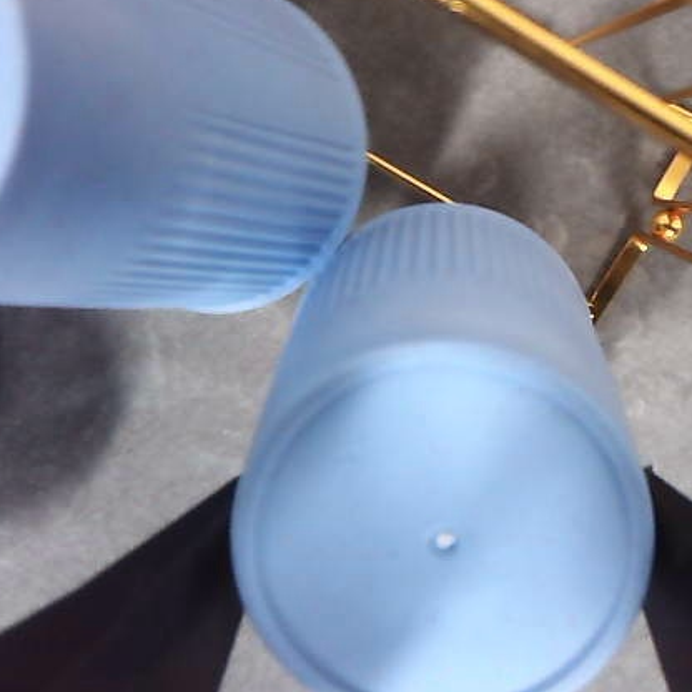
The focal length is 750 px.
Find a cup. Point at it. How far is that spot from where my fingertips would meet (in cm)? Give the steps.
Where the fingertips would meet: at (445, 498), depth ≈ 12.3 cm
Cup: at (443, 536), depth ≈ 9.9 cm
Ahead = object depth − fingertip depth = 9.9 − 12.3 = -2.4 cm
Right of the fingertips ≈ 0.0 cm
Down from the fingertips ≈ -0.1 cm
Distance = √(ahead² + right² + down²) = √((-2.4)² + 0.0² + (-0.1)²) = 2.4 cm
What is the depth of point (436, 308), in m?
0.101
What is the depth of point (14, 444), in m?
0.257
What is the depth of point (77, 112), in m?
0.095
